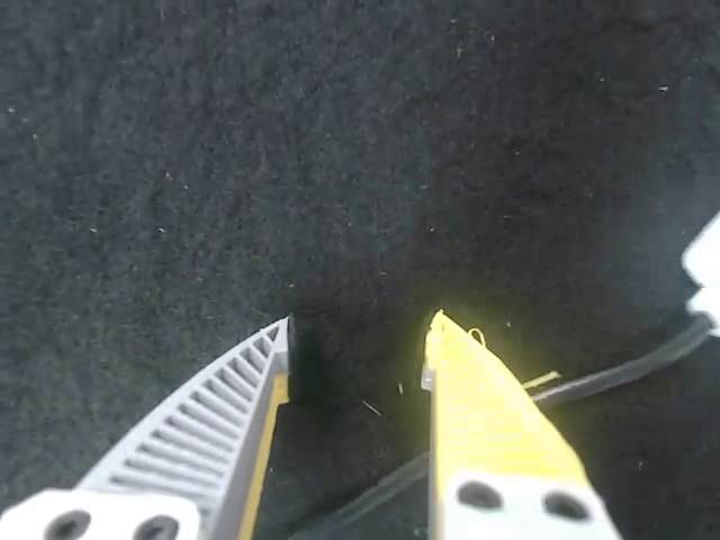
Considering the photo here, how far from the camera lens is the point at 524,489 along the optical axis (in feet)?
0.238

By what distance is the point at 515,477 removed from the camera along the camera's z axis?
75 mm

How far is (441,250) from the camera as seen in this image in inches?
5.14

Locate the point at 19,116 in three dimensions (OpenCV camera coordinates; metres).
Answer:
(-0.077, -0.034, 0.121)

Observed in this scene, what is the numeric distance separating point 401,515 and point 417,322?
0.048 metres

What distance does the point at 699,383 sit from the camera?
0.444 ft

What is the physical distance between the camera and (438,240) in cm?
13.1

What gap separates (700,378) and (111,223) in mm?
155

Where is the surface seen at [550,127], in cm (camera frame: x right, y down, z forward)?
(5.3, -3.5, 13.4)

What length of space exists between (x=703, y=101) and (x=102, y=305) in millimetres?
164

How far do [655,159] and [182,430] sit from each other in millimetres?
133

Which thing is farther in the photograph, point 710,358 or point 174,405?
point 710,358

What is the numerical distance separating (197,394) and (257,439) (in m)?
0.014

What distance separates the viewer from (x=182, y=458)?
8.2cm

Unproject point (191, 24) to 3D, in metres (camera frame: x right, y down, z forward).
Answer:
(-0.038, -0.058, 0.125)

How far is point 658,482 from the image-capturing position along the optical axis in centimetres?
13.4

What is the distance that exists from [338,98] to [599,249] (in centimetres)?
7.8

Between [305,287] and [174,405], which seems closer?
[174,405]

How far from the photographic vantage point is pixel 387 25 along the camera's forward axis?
130mm

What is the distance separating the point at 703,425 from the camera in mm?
135
